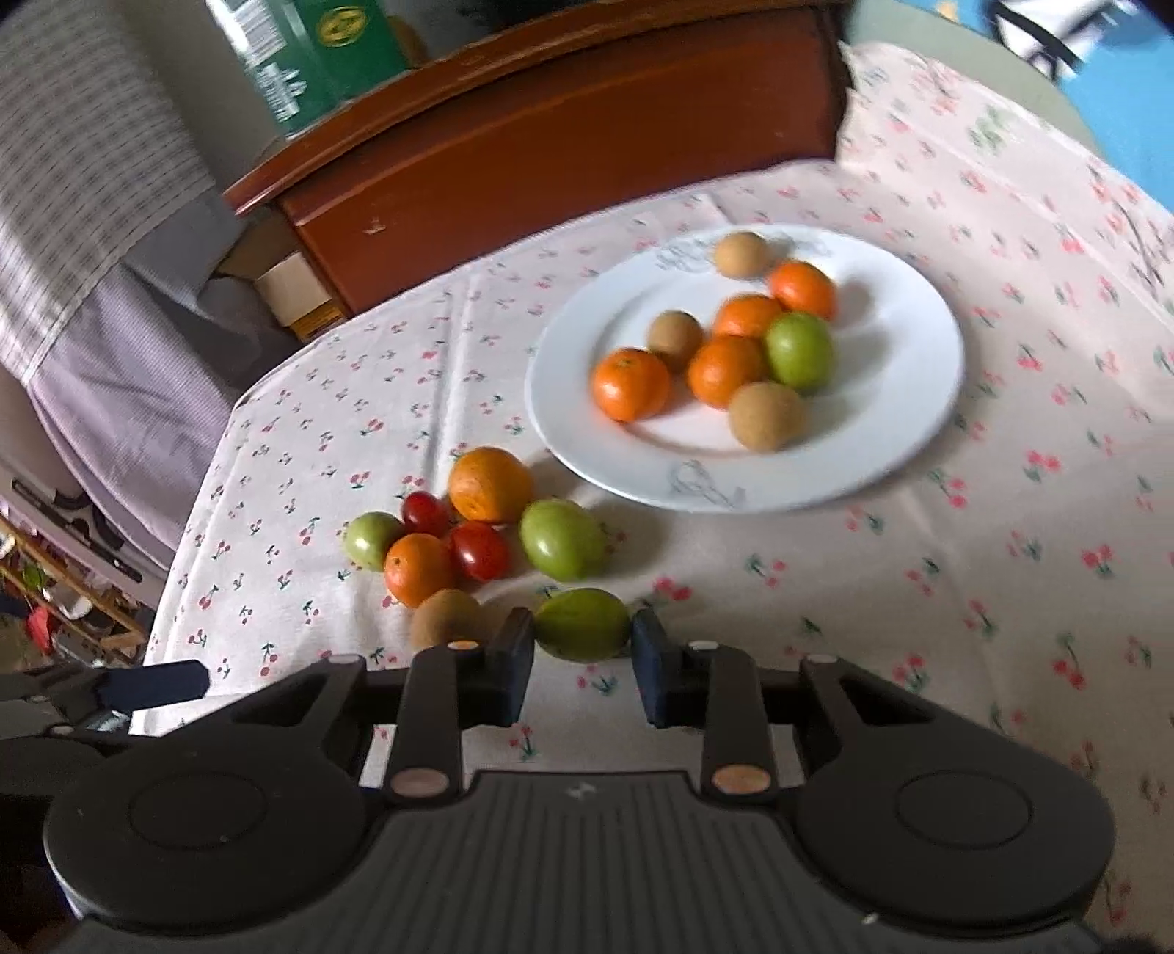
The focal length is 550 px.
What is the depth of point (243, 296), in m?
0.510
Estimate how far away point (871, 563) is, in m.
0.162
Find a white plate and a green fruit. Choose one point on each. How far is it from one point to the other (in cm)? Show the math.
White plate: at (881, 470), depth ≈ 16.7 cm
Green fruit: at (580, 624), depth ≈ 14.0 cm
Difference in the image plane ≈ 11.1 cm
Depth difference = 16.7 - 14.0 = 2.7 cm
Distance = √(difference in the image plane² + depth difference²) = √(11.1² + 2.7²) = 11.4 cm
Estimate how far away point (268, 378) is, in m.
0.433
